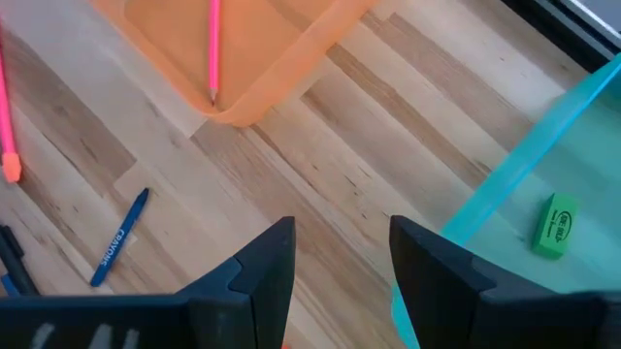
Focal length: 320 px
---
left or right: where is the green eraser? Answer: right
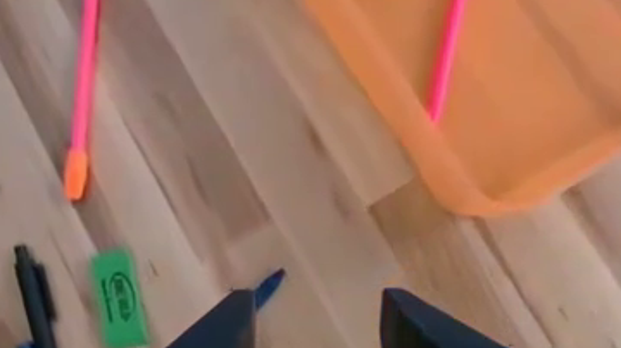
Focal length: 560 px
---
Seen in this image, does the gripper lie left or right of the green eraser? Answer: right
